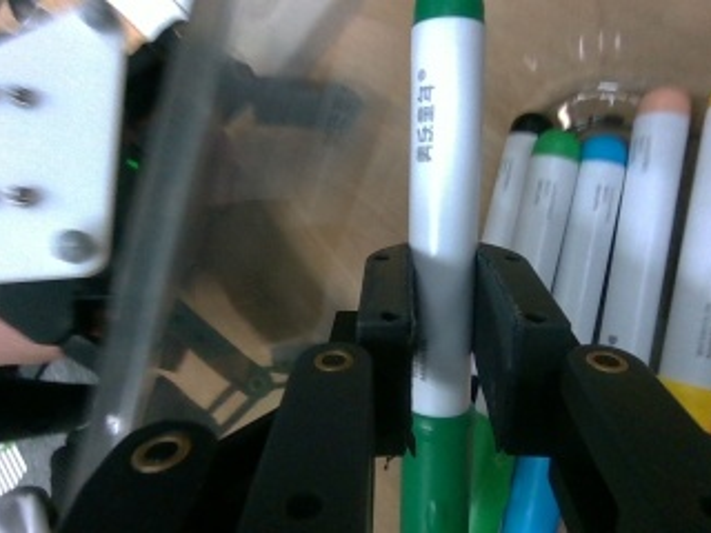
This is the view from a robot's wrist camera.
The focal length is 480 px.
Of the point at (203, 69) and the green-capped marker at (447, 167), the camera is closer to the green-capped marker at (447, 167).
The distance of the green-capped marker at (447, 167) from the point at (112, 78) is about 76 mm.
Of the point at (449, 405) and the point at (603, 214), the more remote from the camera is the point at (603, 214).
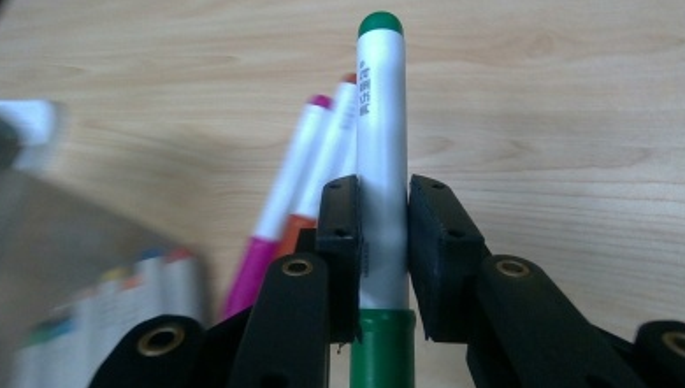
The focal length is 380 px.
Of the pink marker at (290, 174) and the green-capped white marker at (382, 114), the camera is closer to the green-capped white marker.
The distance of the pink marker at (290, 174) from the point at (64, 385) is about 171 mm.
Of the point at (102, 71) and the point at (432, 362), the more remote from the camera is the point at (102, 71).
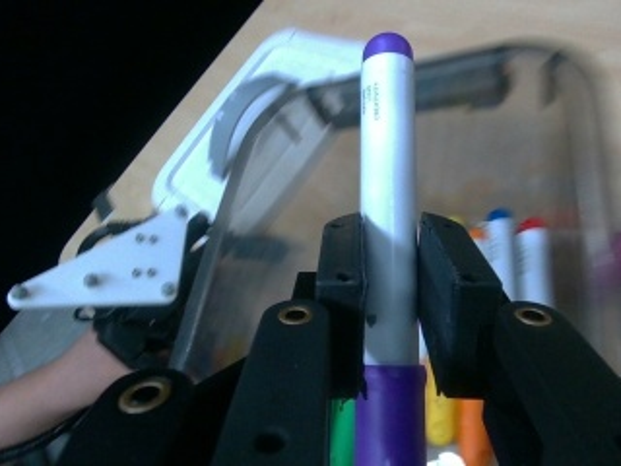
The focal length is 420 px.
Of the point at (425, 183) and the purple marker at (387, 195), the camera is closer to the purple marker at (387, 195).
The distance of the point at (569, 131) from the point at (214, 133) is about 317 mm.
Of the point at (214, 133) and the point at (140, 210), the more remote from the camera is the point at (140, 210).
